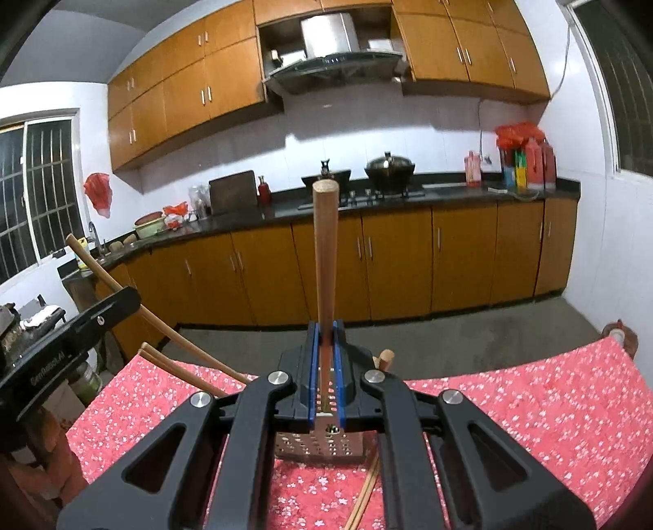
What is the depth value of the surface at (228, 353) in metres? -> 1.45 m
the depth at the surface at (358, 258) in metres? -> 1.36 m
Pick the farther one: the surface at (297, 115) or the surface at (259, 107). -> the surface at (297, 115)
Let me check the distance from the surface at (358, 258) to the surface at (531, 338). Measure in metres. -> 1.14 m
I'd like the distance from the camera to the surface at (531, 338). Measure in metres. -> 1.04 m
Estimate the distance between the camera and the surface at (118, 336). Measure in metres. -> 1.15 m
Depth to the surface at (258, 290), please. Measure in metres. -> 1.51 m
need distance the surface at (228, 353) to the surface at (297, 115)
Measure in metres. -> 1.71 m
